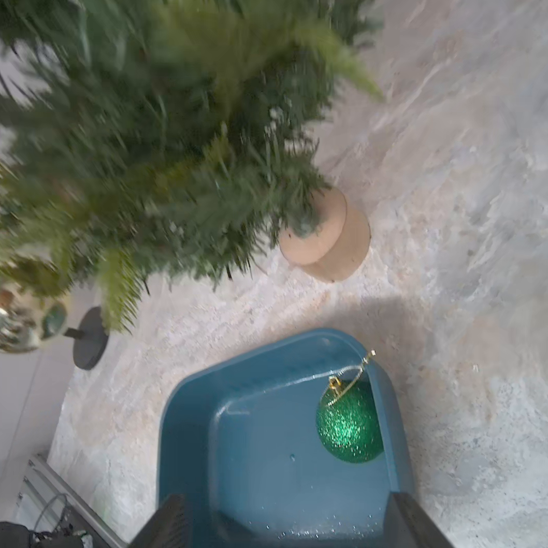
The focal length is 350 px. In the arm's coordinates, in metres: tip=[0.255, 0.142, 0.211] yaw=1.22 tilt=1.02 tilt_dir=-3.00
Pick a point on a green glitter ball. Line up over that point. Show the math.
Green glitter ball: at (350, 435)
Spot straight below the gripper: (465, 480)
Offset right in the picture ≈ -0.065 m
Offset up in the picture ≈ 0.027 m
Picture right, in the arm's axes = (cos(yaw), sin(yaw)) = (cos(1.22), sin(1.22)) = (0.344, 0.939)
Picture up, in the arm's axes = (-sin(yaw), cos(yaw)) = (-0.939, 0.344)
Move = offset right × picture right + offset up × picture up = -0.065 × (0.344, 0.939) + 0.027 × (-0.939, 0.344) = (-0.048, -0.052) m
New position = tip + move = (0.255, 0.142) + (-0.048, -0.052) = (0.207, 0.090) m
Length of the move = √((-0.048)² + (-0.052)²) = 0.071 m
Lined up already (within 0.02 m)? 0.071 ≥ 0.02, so no
